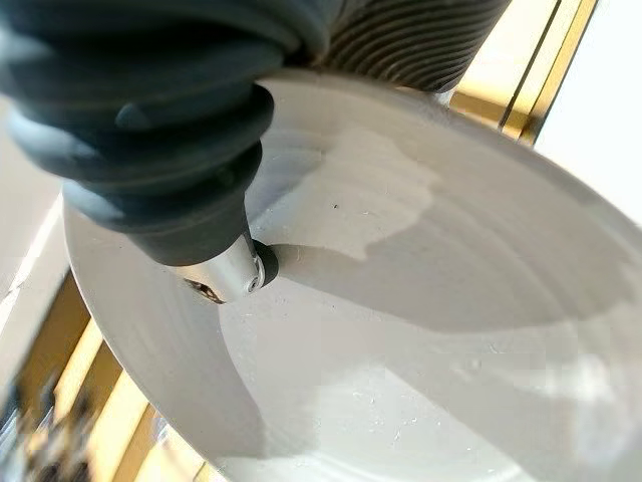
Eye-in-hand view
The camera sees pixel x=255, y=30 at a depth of 2 inches.
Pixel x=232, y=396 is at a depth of 7 inches.
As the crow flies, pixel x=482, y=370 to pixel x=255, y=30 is 6 inches.
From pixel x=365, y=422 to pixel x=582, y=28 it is 33 inches.
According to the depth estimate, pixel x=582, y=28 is 23 inches from the camera.
